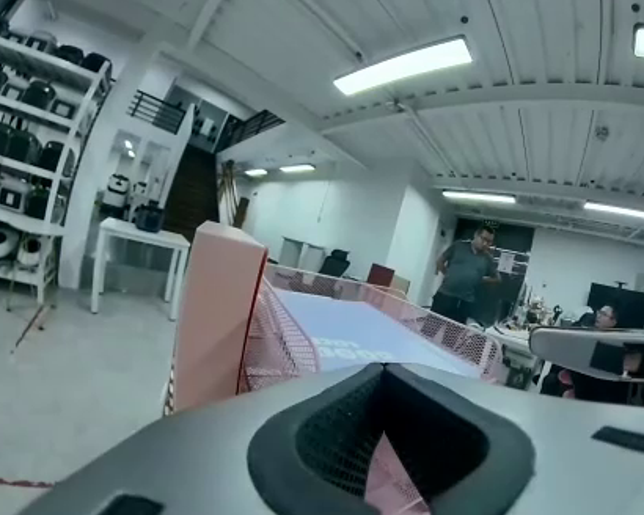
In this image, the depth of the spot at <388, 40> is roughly 1.50 meters.
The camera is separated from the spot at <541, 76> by 1.06 meters.
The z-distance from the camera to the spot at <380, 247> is 3.62 meters.
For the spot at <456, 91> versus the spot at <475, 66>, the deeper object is the spot at <456, 91>.
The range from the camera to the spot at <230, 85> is 2.57 meters.
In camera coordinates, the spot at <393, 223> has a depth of 3.52 meters.
